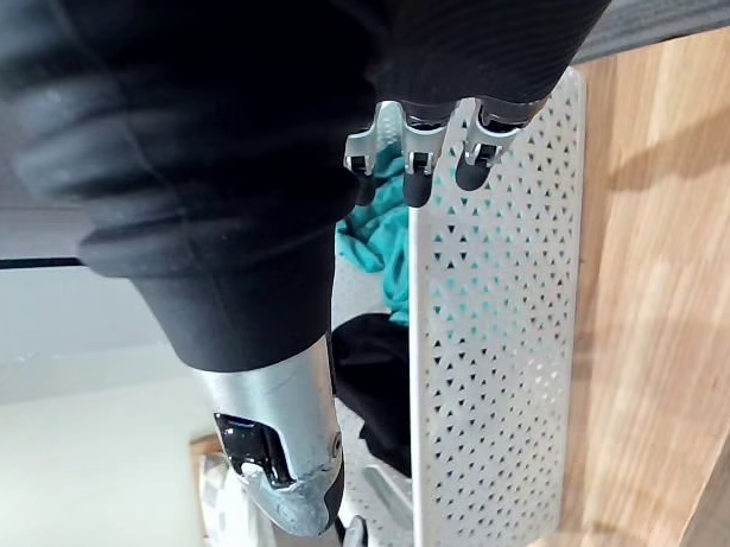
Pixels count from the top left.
I'm trying to figure out how much farther back the spot at (639,250) is than the spot at (543,64). Any idea? Use millimeters. Just the number. -> 137
what is distance between the spot at (152,102) and the spot at (438,293)
Use millimeters. Just the number. -> 152
Distance from camera: which is greater, the spot at (366,217) or the spot at (589,532)? -> spot at (366,217)
